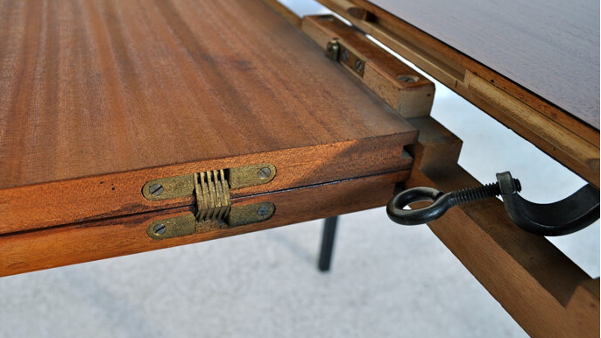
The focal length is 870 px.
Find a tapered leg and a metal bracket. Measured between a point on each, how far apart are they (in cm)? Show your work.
Tapered leg: pixel (328, 243), depth ≈ 113.5 cm
Metal bracket: pixel (188, 181), depth ≈ 40.9 cm
Gap across the image ≈ 17.3 cm
Depth gap = 113.5 − 40.9 = 72.6 cm
Total distance = √(gap across the image² + depth gap²) = √(17.3² + 72.6²) = 74.6 cm
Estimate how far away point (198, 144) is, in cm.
41.5
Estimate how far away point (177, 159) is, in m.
0.403
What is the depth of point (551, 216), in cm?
40.0
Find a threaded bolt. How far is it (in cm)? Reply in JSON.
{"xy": [478, 193], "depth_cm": 39.7}
